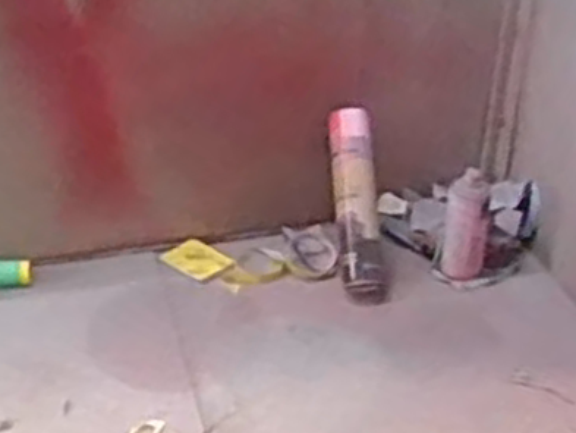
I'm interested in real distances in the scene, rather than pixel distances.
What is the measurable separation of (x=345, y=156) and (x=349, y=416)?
41.3 centimetres

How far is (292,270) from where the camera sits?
1.557 m

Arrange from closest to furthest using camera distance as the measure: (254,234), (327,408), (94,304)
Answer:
(327,408)
(94,304)
(254,234)

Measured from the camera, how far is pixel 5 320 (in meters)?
1.437

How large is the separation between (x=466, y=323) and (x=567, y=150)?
13.05 inches

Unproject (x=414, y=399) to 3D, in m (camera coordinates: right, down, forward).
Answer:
(0.165, 0.240, 1.332)

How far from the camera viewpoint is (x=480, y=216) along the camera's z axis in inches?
58.98

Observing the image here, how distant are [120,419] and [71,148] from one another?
424 mm

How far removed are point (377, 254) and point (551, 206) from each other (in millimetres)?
294

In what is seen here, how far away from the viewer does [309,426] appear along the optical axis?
4.220ft

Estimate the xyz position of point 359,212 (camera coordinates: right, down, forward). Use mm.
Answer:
(107, -6, 1522)

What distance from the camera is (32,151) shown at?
148.1 centimetres

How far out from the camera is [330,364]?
4.511ft

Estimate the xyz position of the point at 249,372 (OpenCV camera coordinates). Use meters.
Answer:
(-0.051, 0.208, 1.363)

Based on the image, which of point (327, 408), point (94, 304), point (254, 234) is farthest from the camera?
point (254, 234)

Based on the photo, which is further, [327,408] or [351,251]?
[351,251]

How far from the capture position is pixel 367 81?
1545 millimetres

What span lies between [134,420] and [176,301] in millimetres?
233

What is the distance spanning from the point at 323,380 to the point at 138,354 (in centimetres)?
25.7

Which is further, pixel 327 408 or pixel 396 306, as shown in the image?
pixel 396 306

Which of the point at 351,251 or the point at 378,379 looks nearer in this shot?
the point at 378,379

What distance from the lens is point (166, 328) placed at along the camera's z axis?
1.433 metres

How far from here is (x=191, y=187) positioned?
1583mm
